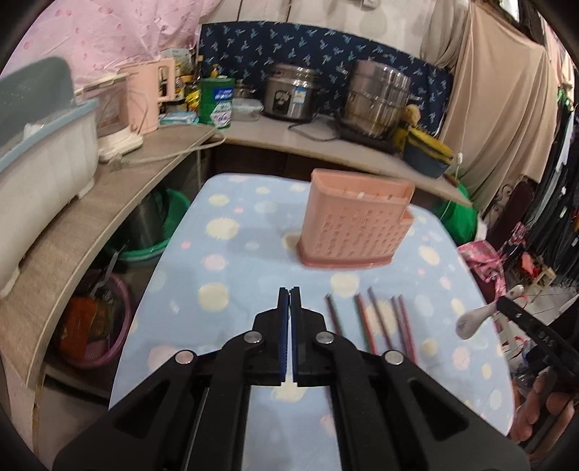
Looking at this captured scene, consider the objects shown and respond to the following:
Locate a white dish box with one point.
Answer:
[43,170]

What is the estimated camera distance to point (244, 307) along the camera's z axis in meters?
0.294

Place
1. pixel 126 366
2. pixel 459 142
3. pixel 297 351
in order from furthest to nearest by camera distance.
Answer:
pixel 459 142
pixel 126 366
pixel 297 351

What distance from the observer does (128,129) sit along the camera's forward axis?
0.450 metres

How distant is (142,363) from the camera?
0.198 meters

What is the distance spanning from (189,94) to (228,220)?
0.804 meters

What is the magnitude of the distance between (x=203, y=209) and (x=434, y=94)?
127.6 cm

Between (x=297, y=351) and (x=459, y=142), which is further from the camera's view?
(x=459, y=142)

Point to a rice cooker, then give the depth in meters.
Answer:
[290, 94], 0.796 meters

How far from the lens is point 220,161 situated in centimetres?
83.6

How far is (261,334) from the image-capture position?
0.257 feet

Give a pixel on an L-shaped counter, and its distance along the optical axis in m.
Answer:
(109, 195), 0.313 m

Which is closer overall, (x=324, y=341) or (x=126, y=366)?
(x=324, y=341)

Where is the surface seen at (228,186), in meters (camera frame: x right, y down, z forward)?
(-0.147, -0.117, 0.512)

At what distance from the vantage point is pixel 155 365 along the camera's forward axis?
0.202 metres

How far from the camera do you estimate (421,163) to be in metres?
0.761

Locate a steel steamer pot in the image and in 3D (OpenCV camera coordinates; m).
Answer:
(376, 101), at (0.341, -0.521, 0.706)

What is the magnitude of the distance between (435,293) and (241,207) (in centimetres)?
43.7

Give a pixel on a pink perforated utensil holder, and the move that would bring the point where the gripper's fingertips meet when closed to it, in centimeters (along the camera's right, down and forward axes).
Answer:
(356,221), offset (9.6, -5.5, 17.7)

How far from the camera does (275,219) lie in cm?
44.7

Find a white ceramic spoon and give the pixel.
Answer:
(472,322)

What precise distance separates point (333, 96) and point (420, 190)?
0.691 m

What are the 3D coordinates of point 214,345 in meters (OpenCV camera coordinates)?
(-0.094, 0.138, 0.245)
